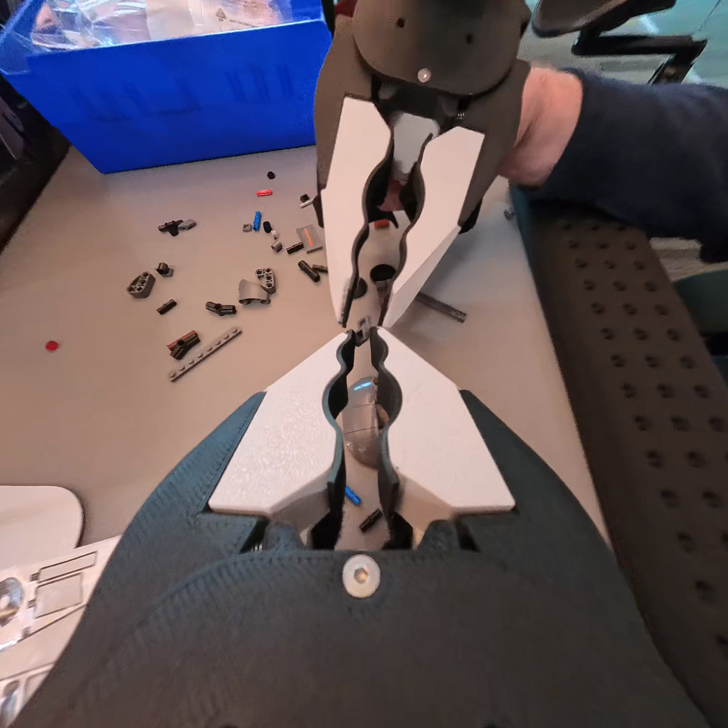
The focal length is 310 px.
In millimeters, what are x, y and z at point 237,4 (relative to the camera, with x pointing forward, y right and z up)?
(267, -111, 314)

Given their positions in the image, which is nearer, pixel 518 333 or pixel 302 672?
pixel 302 672

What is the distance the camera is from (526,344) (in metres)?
0.241

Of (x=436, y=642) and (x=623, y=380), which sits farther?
(x=623, y=380)

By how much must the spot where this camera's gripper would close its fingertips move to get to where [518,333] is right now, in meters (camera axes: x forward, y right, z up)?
(0.093, 0.124, 0.009)

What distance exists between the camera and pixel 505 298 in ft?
0.851

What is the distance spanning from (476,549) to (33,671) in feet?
0.837

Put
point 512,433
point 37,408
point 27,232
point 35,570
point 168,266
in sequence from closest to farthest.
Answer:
point 512,433, point 35,570, point 37,408, point 168,266, point 27,232

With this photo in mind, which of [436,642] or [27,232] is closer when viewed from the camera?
[436,642]

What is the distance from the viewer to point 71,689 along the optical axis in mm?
41

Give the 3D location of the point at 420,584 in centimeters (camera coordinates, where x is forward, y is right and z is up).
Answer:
(4.8, 0.9, -3.5)

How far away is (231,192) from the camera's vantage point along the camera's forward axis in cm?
32.5

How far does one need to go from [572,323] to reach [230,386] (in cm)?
26.1

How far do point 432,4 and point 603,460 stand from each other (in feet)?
0.834

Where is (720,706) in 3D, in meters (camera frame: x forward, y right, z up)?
(0.139, 0.162, -0.156)

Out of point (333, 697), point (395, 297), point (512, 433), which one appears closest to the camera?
point (333, 697)

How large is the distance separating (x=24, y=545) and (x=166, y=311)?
177mm

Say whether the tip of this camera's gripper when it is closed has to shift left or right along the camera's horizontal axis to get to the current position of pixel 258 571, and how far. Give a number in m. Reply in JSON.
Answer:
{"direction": "left", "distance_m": 0.017}

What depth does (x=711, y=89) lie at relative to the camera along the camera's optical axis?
22.2 cm

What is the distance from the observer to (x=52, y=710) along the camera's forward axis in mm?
40

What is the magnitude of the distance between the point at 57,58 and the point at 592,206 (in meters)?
0.469

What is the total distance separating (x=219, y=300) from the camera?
0.266 metres

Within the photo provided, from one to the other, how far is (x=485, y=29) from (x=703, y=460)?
0.836 feet

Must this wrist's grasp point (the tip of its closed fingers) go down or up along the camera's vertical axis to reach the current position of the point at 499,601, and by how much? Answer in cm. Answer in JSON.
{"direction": "down", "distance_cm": 5.1}

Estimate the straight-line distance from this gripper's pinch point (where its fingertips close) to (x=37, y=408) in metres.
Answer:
0.260

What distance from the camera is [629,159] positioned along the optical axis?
0.227 meters

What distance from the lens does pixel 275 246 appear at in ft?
0.925
